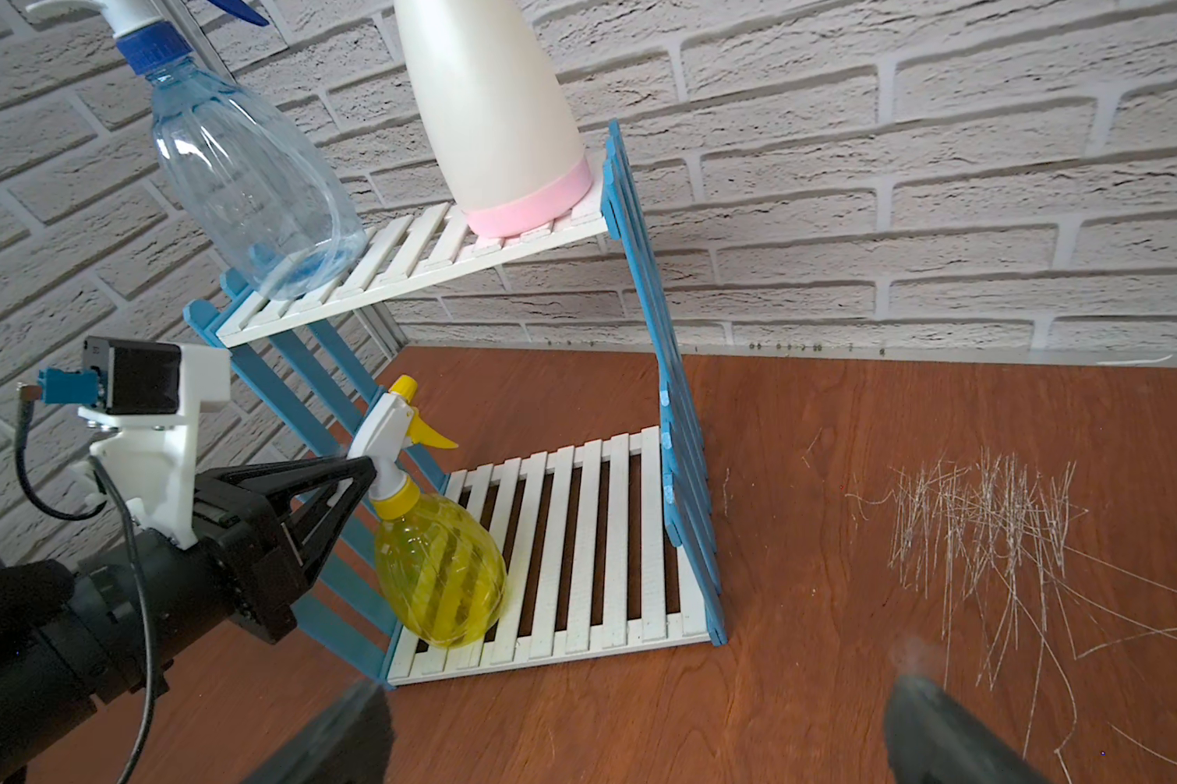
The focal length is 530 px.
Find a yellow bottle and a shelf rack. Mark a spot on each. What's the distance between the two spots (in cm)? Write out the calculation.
Yellow bottle: pixel (443, 573), depth ~ 40.2 cm
Shelf rack: pixel (422, 248), depth ~ 35.4 cm
Offset in the image plane ~ 21.7 cm
Depth offset = 40.2 - 35.4 = 4.8 cm
Total distance = sqrt(offset in the image plane**2 + depth offset**2) = sqrt(21.7**2 + 4.8**2) = 22.2 cm
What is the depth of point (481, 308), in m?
0.794
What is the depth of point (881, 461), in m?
0.473
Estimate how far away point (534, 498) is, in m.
0.542
